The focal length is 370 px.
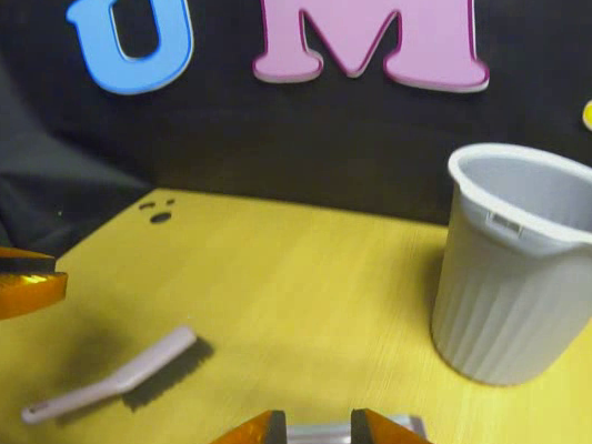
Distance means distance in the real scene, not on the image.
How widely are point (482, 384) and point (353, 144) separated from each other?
45.9 cm

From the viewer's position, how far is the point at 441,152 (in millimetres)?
542

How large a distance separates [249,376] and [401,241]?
0.389 m

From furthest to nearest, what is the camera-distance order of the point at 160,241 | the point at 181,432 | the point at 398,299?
the point at 160,241
the point at 398,299
the point at 181,432

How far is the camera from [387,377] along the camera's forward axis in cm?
35.6

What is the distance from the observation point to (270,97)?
0.577 meters

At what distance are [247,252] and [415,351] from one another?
0.345 m

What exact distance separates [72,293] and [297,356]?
43.3 cm

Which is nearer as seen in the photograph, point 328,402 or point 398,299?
point 328,402

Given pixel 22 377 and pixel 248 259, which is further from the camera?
pixel 248 259

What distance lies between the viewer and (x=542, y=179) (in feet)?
1.159

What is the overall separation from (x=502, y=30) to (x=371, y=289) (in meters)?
0.475

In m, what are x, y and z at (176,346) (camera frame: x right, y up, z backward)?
(-0.136, -0.154, -0.359)

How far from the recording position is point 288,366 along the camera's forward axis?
15.04 inches

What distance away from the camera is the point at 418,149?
552 mm

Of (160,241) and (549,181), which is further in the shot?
(160,241)

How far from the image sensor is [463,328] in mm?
317

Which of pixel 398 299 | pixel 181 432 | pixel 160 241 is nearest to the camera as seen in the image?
pixel 181 432

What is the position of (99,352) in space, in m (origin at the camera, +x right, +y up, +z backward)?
(-0.281, -0.197, -0.414)

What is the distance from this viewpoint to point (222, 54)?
540 mm

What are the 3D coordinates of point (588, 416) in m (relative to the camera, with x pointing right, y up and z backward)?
(0.348, -0.248, -0.251)

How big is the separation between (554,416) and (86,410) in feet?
1.852

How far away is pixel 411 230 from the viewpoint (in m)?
0.654
